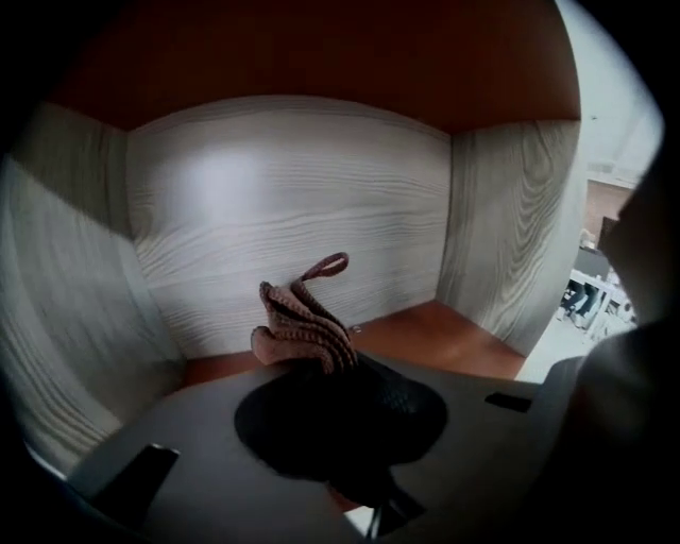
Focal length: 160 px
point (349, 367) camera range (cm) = 8.5
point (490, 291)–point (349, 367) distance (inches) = 15.7
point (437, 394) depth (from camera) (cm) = 4.6
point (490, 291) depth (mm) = 292
